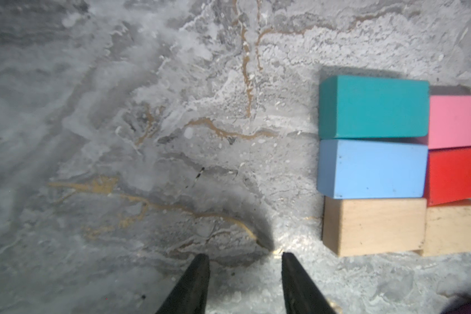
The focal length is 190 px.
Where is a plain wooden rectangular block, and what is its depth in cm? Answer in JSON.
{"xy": [379, 225], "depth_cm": 10.2}
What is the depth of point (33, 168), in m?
0.078
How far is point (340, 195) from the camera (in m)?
0.095
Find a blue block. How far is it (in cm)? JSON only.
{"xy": [364, 168], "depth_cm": 9.7}
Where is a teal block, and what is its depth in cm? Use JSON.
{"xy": [368, 107], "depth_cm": 9.5}
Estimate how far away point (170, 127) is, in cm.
8.9
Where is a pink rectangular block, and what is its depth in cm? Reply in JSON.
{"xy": [464, 119], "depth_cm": 11.1}
